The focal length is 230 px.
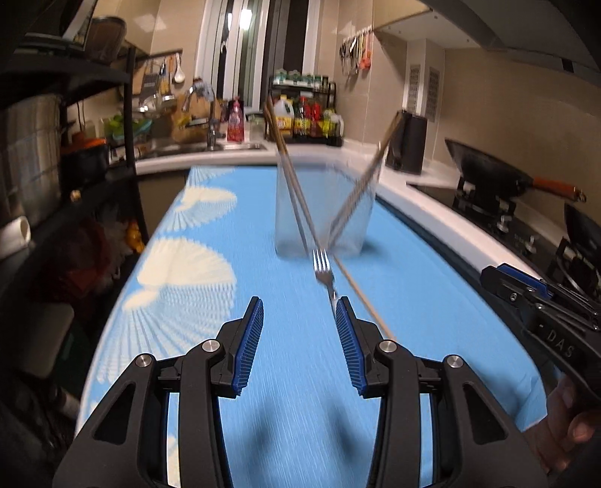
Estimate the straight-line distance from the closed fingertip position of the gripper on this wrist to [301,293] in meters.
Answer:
0.158

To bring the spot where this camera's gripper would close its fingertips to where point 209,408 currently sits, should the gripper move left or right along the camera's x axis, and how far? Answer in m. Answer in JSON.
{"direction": "left", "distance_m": 0.025}

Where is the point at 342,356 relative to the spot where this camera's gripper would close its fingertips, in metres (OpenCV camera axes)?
(0.041, 0.075, 0.076)

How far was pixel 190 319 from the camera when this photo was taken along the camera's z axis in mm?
228

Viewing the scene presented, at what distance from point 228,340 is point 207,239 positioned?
0.318 meters

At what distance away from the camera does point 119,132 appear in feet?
2.756

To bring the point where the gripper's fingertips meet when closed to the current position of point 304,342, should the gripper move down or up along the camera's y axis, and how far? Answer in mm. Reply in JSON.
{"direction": "down", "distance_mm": 65}

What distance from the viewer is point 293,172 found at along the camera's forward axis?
29.1 cm

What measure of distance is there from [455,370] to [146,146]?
4.875 ft

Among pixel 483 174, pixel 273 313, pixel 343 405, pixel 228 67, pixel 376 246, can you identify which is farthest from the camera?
pixel 228 67

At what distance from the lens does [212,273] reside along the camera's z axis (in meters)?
0.300

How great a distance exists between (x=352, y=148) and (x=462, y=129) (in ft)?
1.952

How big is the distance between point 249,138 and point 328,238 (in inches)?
46.45

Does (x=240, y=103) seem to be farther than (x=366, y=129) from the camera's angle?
Yes

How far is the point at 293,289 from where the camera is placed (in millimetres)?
291

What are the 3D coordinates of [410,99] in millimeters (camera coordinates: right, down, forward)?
(554, -734, 906)

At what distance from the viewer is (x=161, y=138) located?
111.8 centimetres

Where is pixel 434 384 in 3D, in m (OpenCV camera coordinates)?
(0.048, 0.051, 0.062)

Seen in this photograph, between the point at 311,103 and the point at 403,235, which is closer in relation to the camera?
the point at 403,235

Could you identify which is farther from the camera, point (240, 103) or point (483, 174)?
point (240, 103)

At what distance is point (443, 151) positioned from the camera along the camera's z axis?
3.083ft

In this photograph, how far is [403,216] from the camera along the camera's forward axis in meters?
0.524

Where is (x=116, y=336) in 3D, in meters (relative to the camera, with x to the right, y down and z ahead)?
(-0.203, 0.101, 0.178)

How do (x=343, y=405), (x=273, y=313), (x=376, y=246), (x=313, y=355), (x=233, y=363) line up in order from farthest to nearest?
1. (x=376, y=246)
2. (x=273, y=313)
3. (x=313, y=355)
4. (x=343, y=405)
5. (x=233, y=363)

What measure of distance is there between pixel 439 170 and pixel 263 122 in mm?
1026

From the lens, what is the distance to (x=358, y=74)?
0.938 meters

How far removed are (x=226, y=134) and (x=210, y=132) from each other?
0.125m
